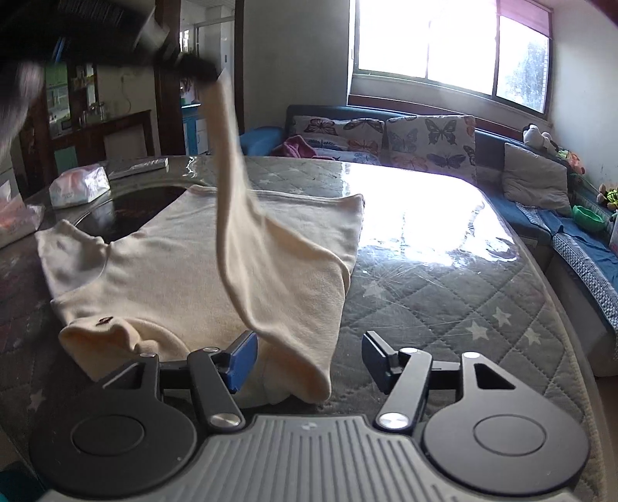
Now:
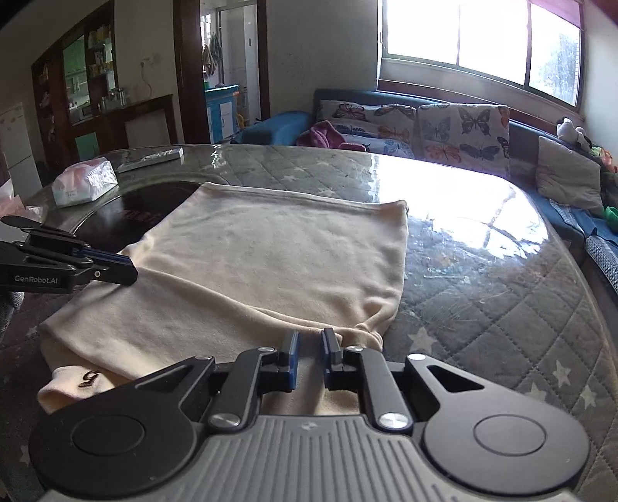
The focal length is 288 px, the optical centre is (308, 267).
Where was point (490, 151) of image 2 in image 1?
[456, 159]
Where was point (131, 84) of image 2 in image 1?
[111, 99]
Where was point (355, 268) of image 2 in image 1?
[319, 242]
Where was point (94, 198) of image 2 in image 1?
[89, 200]
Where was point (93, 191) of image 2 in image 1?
[89, 194]
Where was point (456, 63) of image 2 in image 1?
[425, 76]
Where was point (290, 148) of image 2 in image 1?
[265, 158]
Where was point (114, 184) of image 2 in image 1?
[107, 188]
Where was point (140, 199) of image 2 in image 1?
[133, 200]
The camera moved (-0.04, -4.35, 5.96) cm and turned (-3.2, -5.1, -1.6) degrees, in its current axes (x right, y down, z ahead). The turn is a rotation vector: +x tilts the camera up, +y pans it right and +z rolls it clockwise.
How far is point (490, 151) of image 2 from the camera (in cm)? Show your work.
In image 1: (456, 159)
Lens distortion: too large to triangulate
Estimated depth ≈ 137.3 cm
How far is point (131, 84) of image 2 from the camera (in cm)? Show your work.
In image 1: (111, 99)
Lens distortion: too large to triangulate
Estimated depth ≈ 191.2 cm
